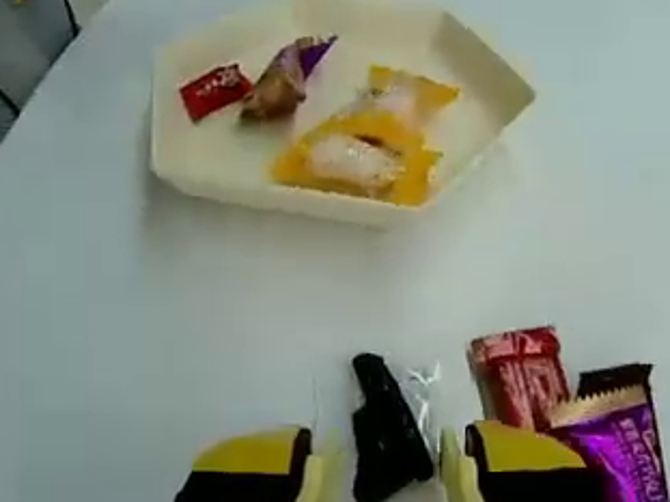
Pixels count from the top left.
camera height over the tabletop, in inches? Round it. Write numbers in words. Six inches
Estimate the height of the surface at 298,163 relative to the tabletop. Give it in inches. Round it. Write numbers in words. One inch
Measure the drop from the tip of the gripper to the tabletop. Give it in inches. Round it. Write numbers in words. One inch
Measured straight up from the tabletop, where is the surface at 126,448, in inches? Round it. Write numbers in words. Zero inches
